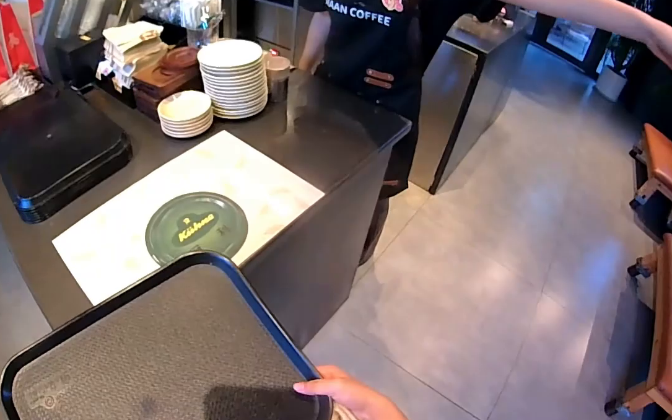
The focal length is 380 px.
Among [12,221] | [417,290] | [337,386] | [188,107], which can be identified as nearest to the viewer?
[337,386]

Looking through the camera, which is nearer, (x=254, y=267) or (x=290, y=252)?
(x=254, y=267)

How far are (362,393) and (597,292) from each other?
2174 mm

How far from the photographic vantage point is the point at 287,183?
2.408 feet

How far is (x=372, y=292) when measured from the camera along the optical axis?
168.4 centimetres

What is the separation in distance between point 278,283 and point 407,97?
0.561 m

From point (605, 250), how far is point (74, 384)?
2.835 m

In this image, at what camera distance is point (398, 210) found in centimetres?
211.6

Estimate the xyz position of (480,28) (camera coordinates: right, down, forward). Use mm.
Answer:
(938, -1170, 2121)

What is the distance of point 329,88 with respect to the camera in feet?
3.483

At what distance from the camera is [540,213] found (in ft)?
7.517

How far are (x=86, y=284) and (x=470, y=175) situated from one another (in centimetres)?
232.2

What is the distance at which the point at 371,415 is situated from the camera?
41.9 cm

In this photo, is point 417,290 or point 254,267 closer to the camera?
point 254,267

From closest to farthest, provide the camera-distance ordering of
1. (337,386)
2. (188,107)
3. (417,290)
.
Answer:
(337,386), (188,107), (417,290)

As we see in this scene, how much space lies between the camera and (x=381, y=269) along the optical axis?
70.99 inches

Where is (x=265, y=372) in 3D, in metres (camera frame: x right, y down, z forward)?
(-0.086, 0.199, 0.432)

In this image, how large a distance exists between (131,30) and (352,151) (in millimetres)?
652

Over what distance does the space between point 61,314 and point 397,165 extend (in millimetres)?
967

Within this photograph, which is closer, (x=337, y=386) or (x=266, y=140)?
(x=337, y=386)

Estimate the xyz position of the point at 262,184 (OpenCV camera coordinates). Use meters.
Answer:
(-0.142, -0.049, 0.723)

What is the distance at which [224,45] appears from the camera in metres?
0.821

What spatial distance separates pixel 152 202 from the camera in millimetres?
657
